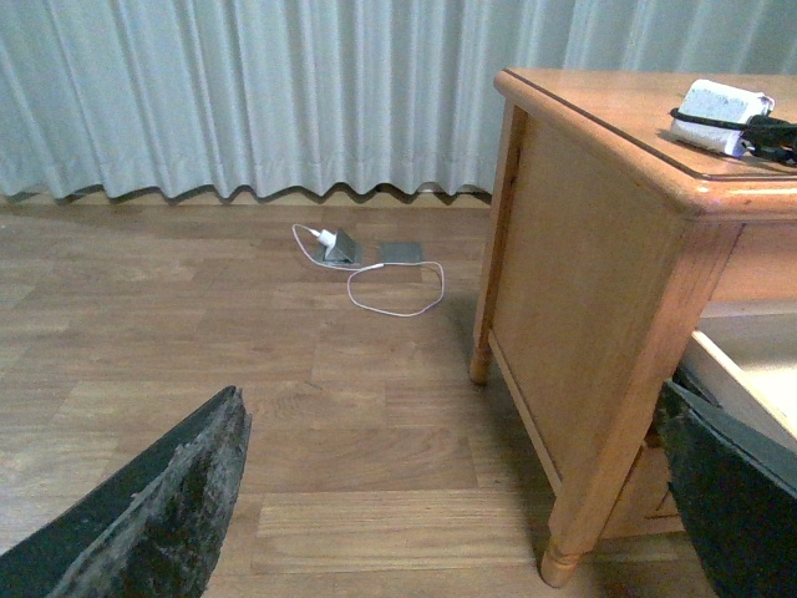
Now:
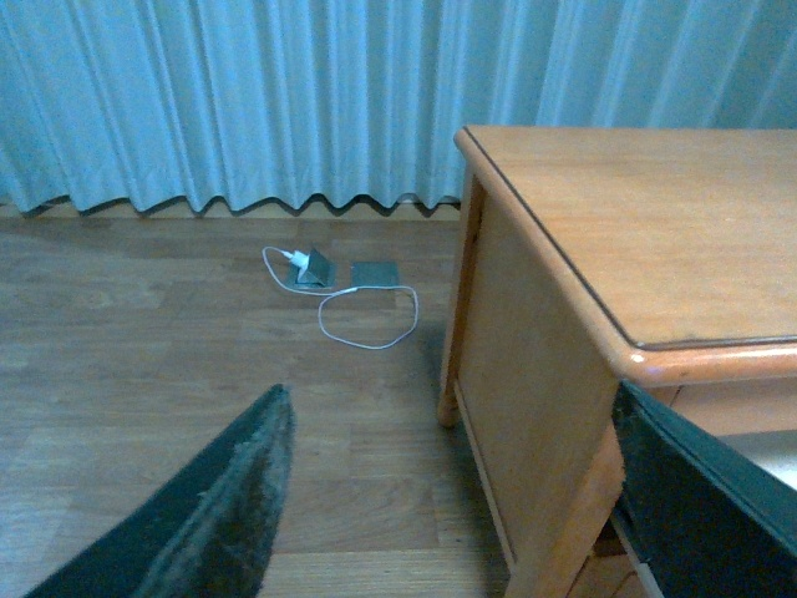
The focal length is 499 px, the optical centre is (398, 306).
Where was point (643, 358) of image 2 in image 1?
[708, 188]
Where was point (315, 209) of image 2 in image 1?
[338, 198]
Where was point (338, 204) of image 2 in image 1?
[361, 191]
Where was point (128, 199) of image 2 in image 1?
[158, 188]
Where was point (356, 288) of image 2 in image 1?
[383, 264]
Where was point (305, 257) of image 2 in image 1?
[332, 235]
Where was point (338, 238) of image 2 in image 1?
[361, 222]
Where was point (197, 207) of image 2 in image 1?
[225, 194]
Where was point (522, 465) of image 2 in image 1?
[569, 373]
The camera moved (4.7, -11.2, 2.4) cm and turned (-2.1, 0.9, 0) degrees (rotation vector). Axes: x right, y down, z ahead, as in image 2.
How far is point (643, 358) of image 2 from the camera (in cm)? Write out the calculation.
Match in image 1: (708, 188)
Lens distortion: small
Without the rotation = (708, 188) rotated by (2.1, -0.9, 0) degrees = (700, 170)
Shift in y = 170 - 358 = -188 px
Pixels from centre = 170 - 306 = -136 px
Depth = (focal length * move down - pixels from centre * move ahead) / shift = (499 * (-11.2) - (-136) * 2.4) / (-188) = (-5588.8 - (-326.4)) / (-188) = -5262.4 / (-188) = 28.0 cm
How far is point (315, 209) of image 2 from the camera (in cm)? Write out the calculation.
Match in image 1: (338, 198)
Lens distortion: small
Without the rotation = (338, 198) rotated by (2.1, -0.9, 0) degrees = (329, 178)
Shift in y = 178 - 209 = -31 px
Pixels from centre = 178 - 306 = -128 px
Depth = (focal length * move down - pixels from centre * move ahead) / shift = (499 * (-11.2) - (-128) * 2.4) / (-31) = (-5588.8 - (-307.2)) / (-31) = -5281.6 / (-31) = 170.4 cm
